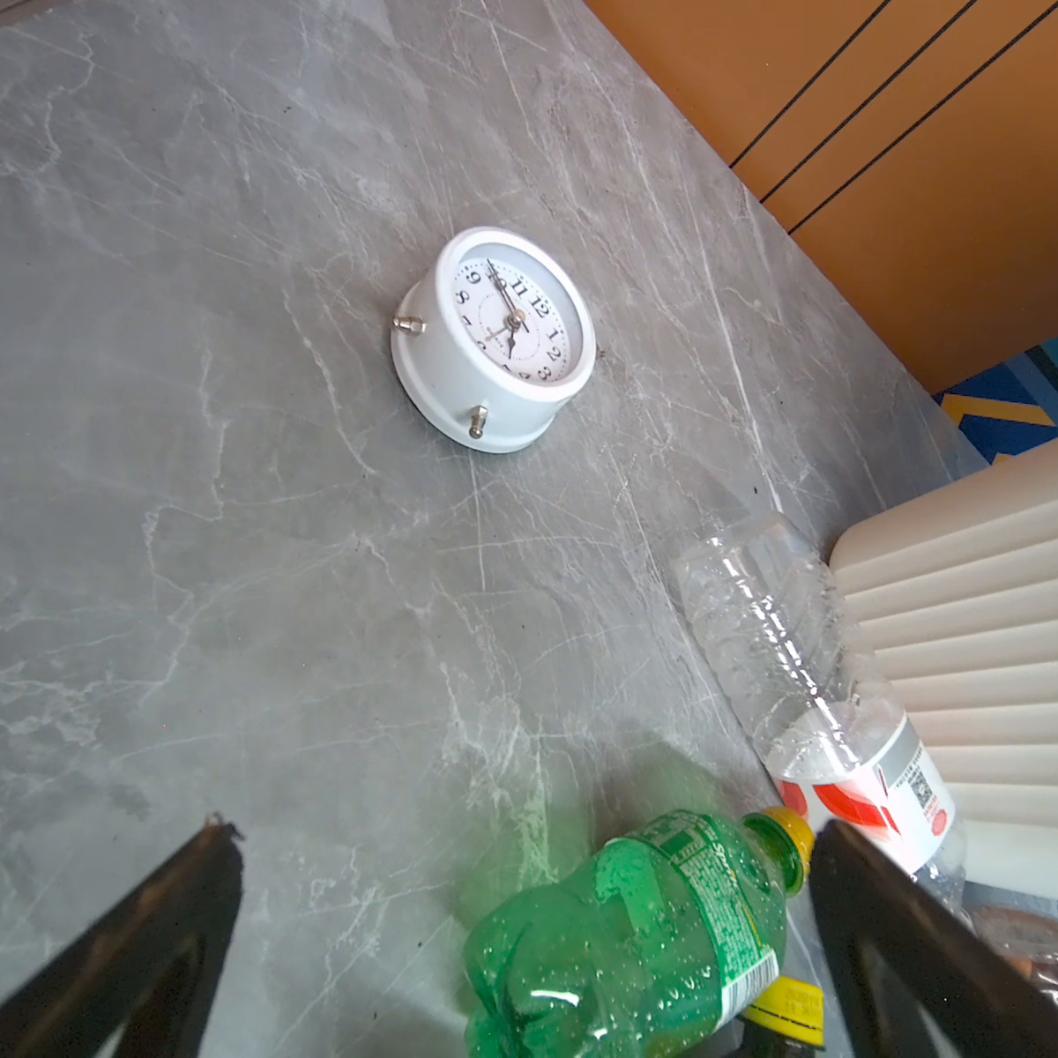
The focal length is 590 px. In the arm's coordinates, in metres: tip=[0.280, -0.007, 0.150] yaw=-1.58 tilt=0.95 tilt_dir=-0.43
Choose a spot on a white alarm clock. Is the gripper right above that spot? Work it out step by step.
White alarm clock: at (493, 343)
Spot straight below the gripper: (322, 814)
Error right in the picture: about 0.042 m
Error up in the picture: about 0.171 m
Picture right, in the arm's axes = (cos(yaw), sin(yaw)) = (cos(-1.58), sin(-1.58)) = (-0.009, -1.000)
Picture up, in the arm's axes = (-sin(yaw), cos(yaw)) = (1.000, -0.009)
Move = error right * picture right + error up * picture up = 0.042 * (-0.009, -1.000) + 0.171 * (1.000, -0.009) = (0.171, -0.044) m
Goal = tip + move = (0.280, -0.007) + (0.171, -0.044) = (0.451, -0.051) m
Distance to move = sqrt(0.171^2 + (-0.044)^2) = 0.177 m
Lined up (within 0.02 m)? 0.177 >= 0.02, so no
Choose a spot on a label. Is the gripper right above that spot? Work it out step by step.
Label: at (687, 839)
Spot straight below the gripper: (322, 814)
Error right in the picture: about 0.125 m
Error up in the picture: about -0.011 m
Picture right, in the arm's axes = (cos(yaw), sin(yaw)) = (cos(-1.58), sin(-1.58)) = (-0.009, -1.000)
Picture up, in the arm's axes = (-sin(yaw), cos(yaw)) = (1.000, -0.009)
Move = error right * picture right + error up * picture up = 0.125 * (-0.009, -1.000) + (-0.011) * (1.000, -0.009) = (-0.012, -0.125) m
Goal = tip + move = (0.280, -0.007) + (-0.012, -0.125) = (0.268, -0.132) m
Distance to move = sqrt((-0.012)^2 + (-0.125)^2) = 0.126 m
Lined up (within 0.02 m)? 0.126 >= 0.02, so no
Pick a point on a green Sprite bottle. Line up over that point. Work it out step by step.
Green Sprite bottle: at (629, 957)
Spot straight below the gripper: (322, 814)
Error right in the picture: about 0.083 m
Error up in the picture: about -0.038 m
Picture right, in the arm's axes = (cos(yaw), sin(yaw)) = (cos(-1.58), sin(-1.58)) = (-0.009, -1.000)
Picture up, in the arm's axes = (-sin(yaw), cos(yaw)) = (1.000, -0.009)
Move = error right * picture right + error up * picture up = 0.083 * (-0.009, -1.000) + (-0.038) * (1.000, -0.009) = (-0.039, -0.083) m
Goal = tip + move = (0.280, -0.007) + (-0.039, -0.083) = (0.241, -0.090) m
Distance to move = sqrt((-0.039)^2 + (-0.083)^2) = 0.092 m
Lined up to begin with (within 0.02 m)? 0.092 >= 0.02, so no
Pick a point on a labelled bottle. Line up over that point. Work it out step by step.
Labelled bottle: at (793, 663)
Spot straight below the gripper: (322, 814)
Error right in the picture: about 0.191 m
Error up in the picture: about 0.054 m
Picture right, in the arm's axes = (cos(yaw), sin(yaw)) = (cos(-1.58), sin(-1.58)) = (-0.009, -1.000)
Picture up, in the arm's axes = (-sin(yaw), cos(yaw)) = (1.000, -0.009)
Move = error right * picture right + error up * picture up = 0.191 * (-0.009, -1.000) + 0.054 * (1.000, -0.009) = (0.052, -0.191) m
Goal = tip + move = (0.280, -0.007) + (0.052, -0.191) = (0.332, -0.198) m
Distance to move = sqrt(0.052^2 + (-0.191)^2) = 0.198 m
Lined up to begin with (within 0.02 m)? 0.198 >= 0.02, so no
